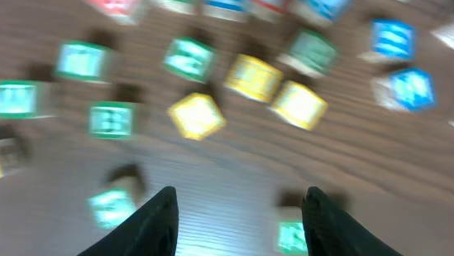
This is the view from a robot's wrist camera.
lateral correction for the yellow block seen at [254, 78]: Right.
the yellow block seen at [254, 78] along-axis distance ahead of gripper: 14.8 cm.
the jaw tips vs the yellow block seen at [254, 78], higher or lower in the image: Lower.
